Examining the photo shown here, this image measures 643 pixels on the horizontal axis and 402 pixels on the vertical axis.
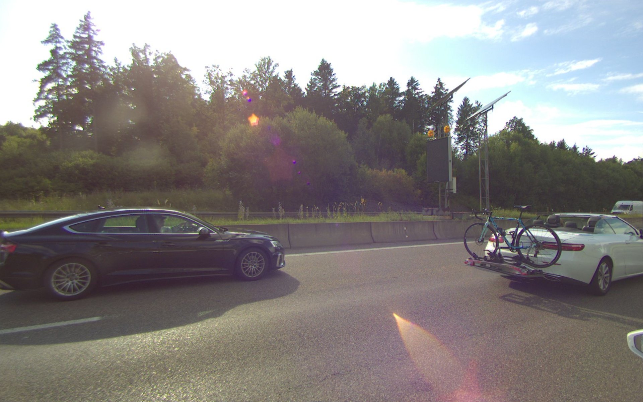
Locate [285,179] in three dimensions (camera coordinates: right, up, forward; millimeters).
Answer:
(-4042, 2382, 34653)

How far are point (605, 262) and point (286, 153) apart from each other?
30.3 meters

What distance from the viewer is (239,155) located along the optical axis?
104 ft

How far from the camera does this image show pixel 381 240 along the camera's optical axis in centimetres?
1267

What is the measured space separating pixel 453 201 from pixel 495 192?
31.9ft

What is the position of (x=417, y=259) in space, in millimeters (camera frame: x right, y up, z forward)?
(2504, -1443, 8811)

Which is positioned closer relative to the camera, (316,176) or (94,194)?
(94,194)

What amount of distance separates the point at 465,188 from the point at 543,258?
179ft

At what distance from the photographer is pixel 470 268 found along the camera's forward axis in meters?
4.98

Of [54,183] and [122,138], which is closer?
[54,183]

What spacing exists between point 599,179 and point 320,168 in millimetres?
67504

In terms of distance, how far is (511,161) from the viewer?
54.0 m

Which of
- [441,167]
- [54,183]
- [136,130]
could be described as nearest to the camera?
[441,167]

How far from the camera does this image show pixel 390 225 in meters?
13.4

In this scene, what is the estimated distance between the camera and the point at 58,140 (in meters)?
67.0

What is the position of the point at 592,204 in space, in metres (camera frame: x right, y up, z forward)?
(57.30, -0.18, 70.41)

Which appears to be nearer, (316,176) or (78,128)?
(316,176)

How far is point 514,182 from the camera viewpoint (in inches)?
2137

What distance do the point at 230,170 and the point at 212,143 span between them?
77.7 feet

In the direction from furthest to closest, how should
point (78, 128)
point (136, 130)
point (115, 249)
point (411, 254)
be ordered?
point (78, 128) > point (136, 130) > point (411, 254) > point (115, 249)

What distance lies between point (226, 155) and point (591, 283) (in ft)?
101

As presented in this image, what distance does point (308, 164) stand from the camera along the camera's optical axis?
3642 centimetres

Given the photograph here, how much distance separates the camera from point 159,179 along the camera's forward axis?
36881 millimetres
